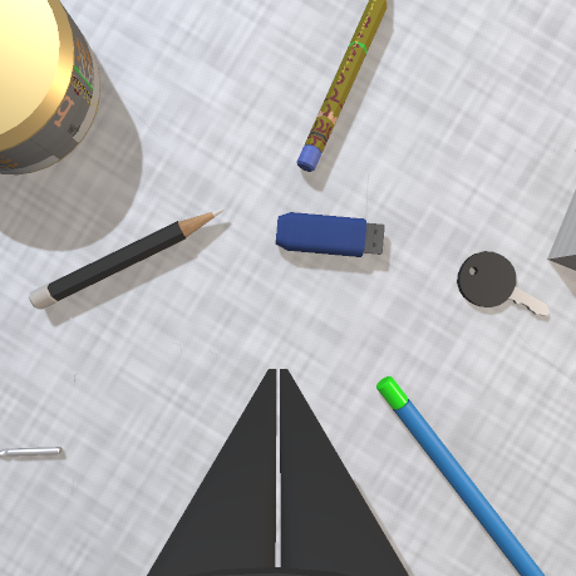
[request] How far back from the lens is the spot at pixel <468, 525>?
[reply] 201 mm.
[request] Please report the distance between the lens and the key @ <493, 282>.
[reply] 203 mm.
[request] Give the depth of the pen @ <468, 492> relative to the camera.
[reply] 192 mm.
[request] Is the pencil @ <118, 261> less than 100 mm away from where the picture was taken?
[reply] No.
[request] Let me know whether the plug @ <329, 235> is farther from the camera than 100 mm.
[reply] Yes.
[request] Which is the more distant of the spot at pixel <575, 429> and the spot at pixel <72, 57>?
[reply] The spot at pixel <575, 429>.
